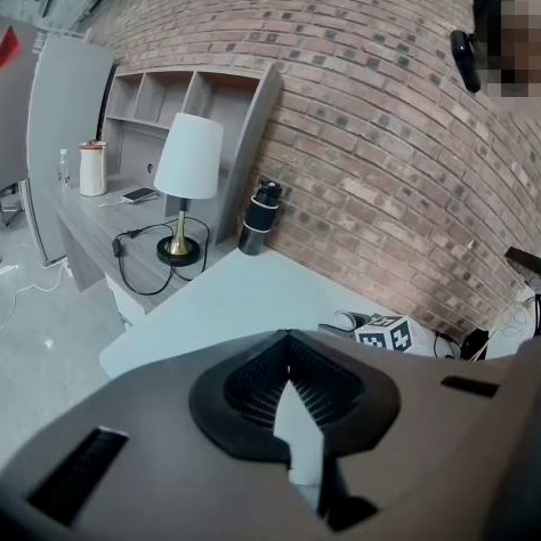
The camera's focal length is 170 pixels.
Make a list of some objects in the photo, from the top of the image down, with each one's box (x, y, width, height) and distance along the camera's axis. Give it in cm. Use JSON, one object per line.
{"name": "grey partition panel", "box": [215, 64, 68, 178], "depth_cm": 48.3}
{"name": "white table lamp", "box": [154, 113, 70, 153], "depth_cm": 31.7}
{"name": "black water bottle", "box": [239, 180, 43, 76], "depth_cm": 50.7}
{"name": "smartphone", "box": [122, 187, 36, 16], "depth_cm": 60.7}
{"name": "black and white marker cube", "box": [355, 316, 62, 37], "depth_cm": 24.4}

